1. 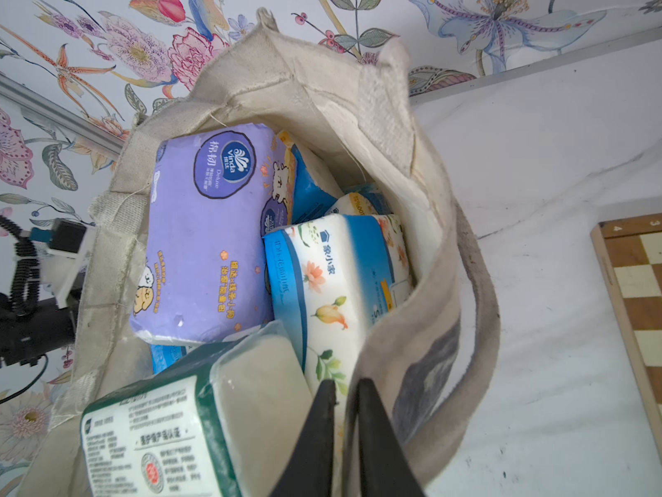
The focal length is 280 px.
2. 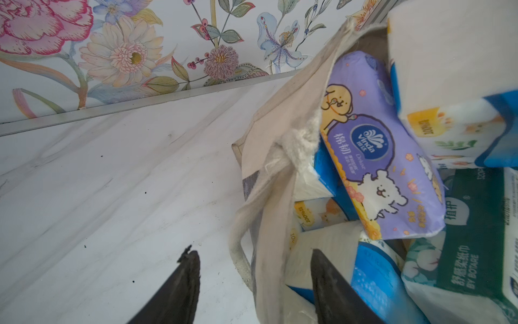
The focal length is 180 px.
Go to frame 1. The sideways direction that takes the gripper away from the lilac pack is right.
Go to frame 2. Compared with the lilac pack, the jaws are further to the left in the image.
